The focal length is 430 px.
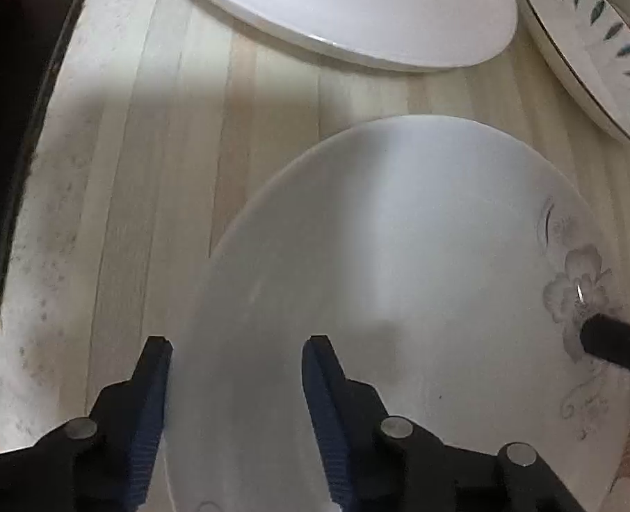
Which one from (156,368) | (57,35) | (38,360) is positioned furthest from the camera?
(57,35)

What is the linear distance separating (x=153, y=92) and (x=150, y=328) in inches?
3.68

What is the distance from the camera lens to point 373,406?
0.089 meters

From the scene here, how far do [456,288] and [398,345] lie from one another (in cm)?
3.4

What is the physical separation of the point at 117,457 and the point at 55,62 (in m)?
0.159

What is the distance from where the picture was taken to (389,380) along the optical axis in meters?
0.156

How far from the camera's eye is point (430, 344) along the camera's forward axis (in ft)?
0.543

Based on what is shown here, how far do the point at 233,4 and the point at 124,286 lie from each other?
0.403 feet

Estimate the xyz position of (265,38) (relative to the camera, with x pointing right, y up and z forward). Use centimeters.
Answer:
(-2.0, 9.8, 17.4)

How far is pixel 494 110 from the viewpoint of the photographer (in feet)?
0.686

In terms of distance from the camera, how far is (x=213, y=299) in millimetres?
115

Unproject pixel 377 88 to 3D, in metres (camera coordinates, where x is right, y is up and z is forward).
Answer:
(0.032, 0.077, 0.186)

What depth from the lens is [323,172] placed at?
13.3 centimetres

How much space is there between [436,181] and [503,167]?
1.28 inches

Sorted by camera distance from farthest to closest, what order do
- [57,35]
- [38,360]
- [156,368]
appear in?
[57,35], [38,360], [156,368]

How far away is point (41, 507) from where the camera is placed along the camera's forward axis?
0.160 ft

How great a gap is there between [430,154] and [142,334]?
120mm

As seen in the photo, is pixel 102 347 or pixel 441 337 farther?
pixel 441 337

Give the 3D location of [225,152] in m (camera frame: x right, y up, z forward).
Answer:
(-0.034, 0.040, 0.157)

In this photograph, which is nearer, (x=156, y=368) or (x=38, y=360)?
(x=156, y=368)

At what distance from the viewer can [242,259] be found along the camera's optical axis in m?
0.123

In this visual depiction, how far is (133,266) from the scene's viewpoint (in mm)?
139

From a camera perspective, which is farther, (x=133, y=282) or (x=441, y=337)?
(x=441, y=337)
